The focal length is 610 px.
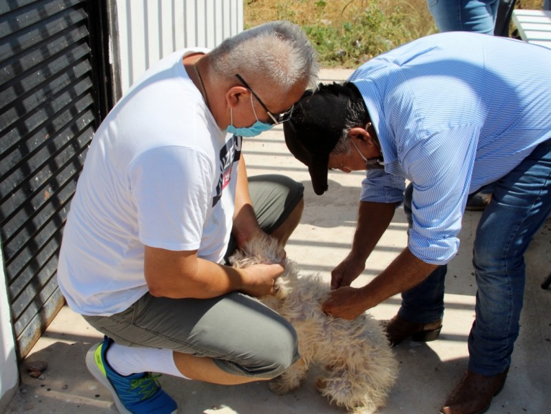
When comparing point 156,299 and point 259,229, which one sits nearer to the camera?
point 156,299

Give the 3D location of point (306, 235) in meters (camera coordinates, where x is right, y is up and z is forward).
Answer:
(0.21, -0.20, 4.19)

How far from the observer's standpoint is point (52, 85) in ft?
10.00

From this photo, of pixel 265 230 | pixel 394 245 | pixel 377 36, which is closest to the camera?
pixel 265 230

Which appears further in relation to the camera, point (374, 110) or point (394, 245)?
point (394, 245)

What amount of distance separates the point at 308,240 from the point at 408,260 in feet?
5.72

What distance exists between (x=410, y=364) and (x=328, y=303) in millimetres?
750

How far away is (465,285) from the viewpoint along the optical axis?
12.2ft

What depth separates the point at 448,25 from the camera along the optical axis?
4270mm

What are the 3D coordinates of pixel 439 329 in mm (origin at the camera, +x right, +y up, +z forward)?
(867, -648, 3229)

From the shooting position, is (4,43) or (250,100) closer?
(250,100)

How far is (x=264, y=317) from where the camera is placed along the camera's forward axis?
2514 mm

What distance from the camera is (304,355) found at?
2764 mm

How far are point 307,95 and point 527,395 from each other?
5.87 feet

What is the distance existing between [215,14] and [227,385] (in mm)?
3687

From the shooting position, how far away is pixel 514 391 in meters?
2.91

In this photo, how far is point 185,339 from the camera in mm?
2389

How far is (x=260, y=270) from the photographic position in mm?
2535

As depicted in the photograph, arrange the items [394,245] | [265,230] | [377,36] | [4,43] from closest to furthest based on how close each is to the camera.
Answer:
[4,43] < [265,230] < [394,245] < [377,36]

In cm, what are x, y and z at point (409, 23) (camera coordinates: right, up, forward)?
(183, 251, 832)

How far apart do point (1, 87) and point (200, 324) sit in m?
1.32

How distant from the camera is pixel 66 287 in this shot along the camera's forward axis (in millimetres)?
2439

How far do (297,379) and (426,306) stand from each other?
787 millimetres
